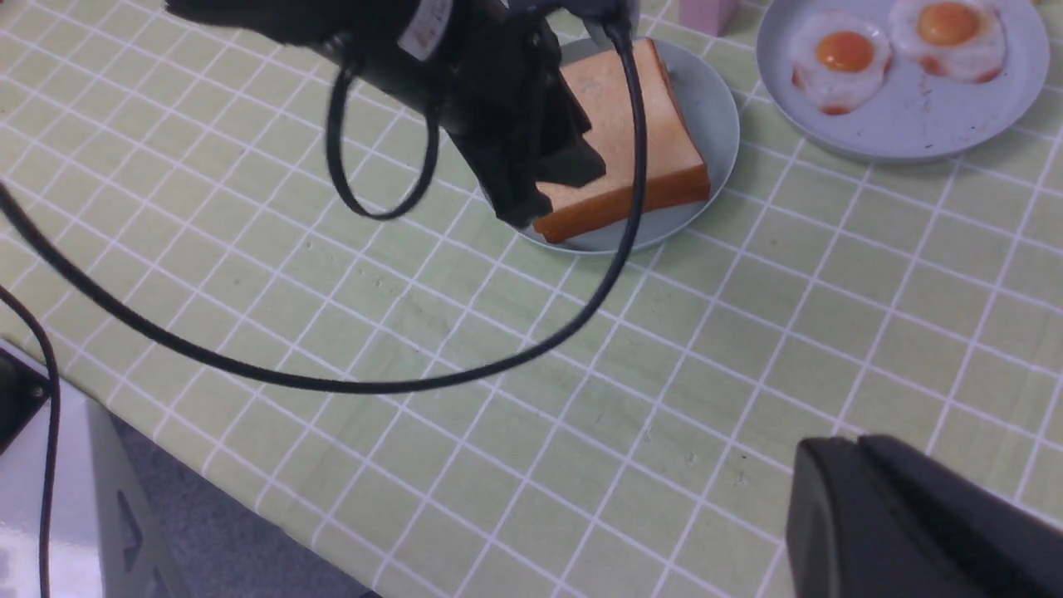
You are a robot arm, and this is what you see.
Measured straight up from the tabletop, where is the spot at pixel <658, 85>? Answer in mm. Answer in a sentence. Measured up from the tabletop, the spot at pixel <658, 85> is at 44 millimetres.
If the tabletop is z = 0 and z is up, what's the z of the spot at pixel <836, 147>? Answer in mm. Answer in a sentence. The spot at pixel <836, 147> is 17 millimetres above the tabletop.
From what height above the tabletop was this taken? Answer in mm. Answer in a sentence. The lens's height over the tabletop is 449 millimetres.
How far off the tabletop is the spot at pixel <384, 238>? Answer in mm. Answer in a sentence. The spot at pixel <384, 238> is 0 millimetres above the tabletop.
